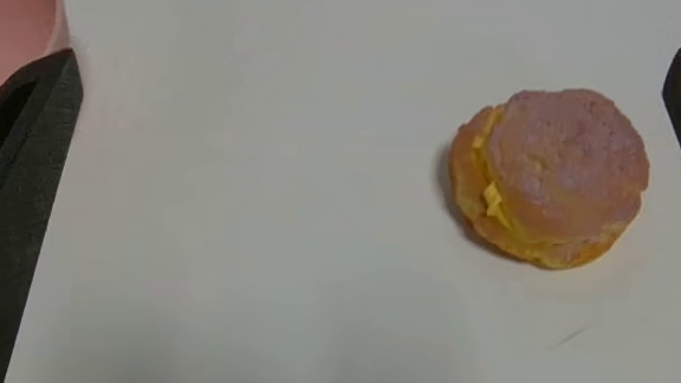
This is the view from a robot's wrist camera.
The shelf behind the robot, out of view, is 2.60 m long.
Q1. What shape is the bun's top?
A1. Roughly round

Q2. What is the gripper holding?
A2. The gripper isn't holding anything.

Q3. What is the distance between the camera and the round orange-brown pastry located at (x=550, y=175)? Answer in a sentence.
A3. The round orange-brown pastry located at (x=550, y=175) has a depth from the camera of 11.4 inches.

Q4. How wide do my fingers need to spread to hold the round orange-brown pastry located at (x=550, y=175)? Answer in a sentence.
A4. The real-world width of the round orange-brown pastry located at (x=550, y=175) is close to 3.1 inches.

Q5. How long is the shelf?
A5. 2.60 m

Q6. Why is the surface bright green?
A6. The surface isn't green; it's a plain whitish grey.

